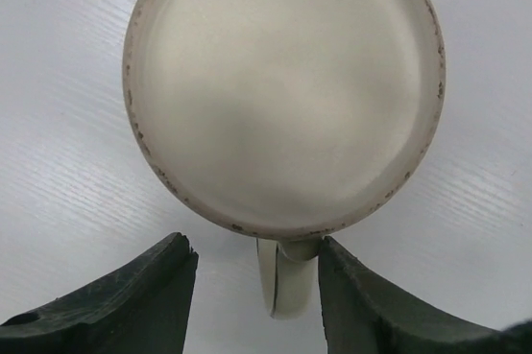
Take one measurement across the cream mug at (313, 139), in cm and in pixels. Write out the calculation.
Actual size ≈ 9.2 cm
Edges: (136, 139), (430, 139)
Size in pixels = 430 - 136 = 294 px
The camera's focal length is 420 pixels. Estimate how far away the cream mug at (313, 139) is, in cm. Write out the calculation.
Distance from the camera = focal length * actual size / size in pixels = 420 * 9.2 / 294 = 13.1 cm
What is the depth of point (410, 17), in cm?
12.4
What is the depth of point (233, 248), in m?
0.249
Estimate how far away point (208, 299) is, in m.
0.253
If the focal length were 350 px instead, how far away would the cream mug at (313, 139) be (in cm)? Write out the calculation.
Distance from the camera = focal length * actual size / size in pixels = 350 * 9.2 / 294 = 11.0 cm
